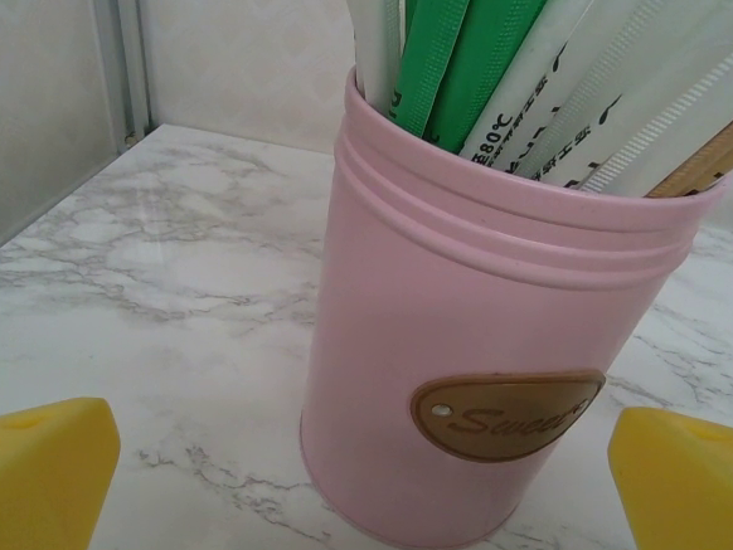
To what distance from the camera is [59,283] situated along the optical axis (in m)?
0.275

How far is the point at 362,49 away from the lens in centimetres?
10.9

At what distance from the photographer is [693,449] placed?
0.242ft

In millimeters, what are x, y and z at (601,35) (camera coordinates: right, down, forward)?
(42, -43, 87)

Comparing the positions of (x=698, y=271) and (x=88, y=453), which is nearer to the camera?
(x=88, y=453)

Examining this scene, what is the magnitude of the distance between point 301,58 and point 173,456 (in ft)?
1.217

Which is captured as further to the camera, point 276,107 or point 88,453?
point 276,107

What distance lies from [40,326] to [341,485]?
178mm

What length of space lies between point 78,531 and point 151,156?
14.98 inches

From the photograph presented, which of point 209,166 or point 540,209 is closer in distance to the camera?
point 540,209

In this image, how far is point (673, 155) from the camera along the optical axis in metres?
0.091

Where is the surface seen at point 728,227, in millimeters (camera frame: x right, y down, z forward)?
(359, -47, 488)

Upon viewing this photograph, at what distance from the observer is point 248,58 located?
459 mm

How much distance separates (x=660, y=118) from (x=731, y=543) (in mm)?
66

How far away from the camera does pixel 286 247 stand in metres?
0.335

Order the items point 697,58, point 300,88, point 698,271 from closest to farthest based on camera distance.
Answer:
1. point 697,58
2. point 698,271
3. point 300,88

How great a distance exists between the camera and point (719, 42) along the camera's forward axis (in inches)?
2.99

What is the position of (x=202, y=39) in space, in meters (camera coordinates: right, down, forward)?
(-0.153, -0.220, 0.454)

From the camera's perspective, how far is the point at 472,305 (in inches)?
4.56

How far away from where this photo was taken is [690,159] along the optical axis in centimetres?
9.2

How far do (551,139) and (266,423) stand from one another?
175 mm

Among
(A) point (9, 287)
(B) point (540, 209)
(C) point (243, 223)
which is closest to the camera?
(B) point (540, 209)

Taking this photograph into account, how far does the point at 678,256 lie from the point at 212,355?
209 mm
